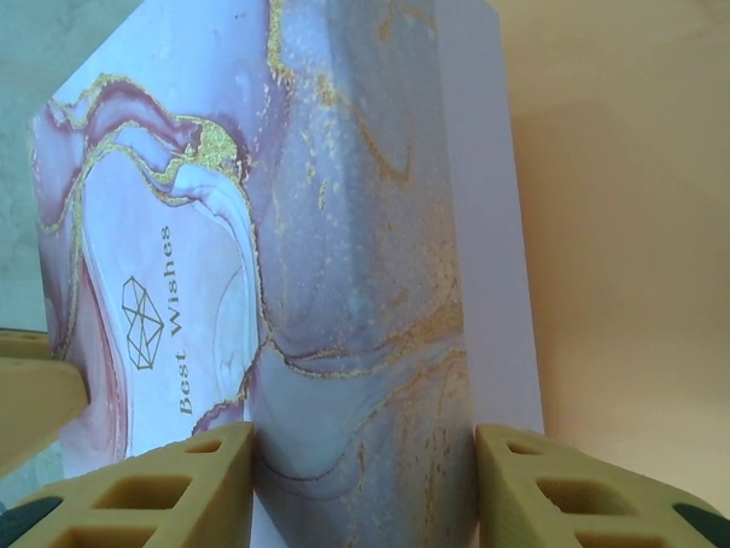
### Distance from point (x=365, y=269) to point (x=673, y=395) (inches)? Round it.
Approx. 4 in

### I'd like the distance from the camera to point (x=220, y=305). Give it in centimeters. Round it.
Approx. 10 cm

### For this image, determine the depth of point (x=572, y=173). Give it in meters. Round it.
Approx. 0.14 m

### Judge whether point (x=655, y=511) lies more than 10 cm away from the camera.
No

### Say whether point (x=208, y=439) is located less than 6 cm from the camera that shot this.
No

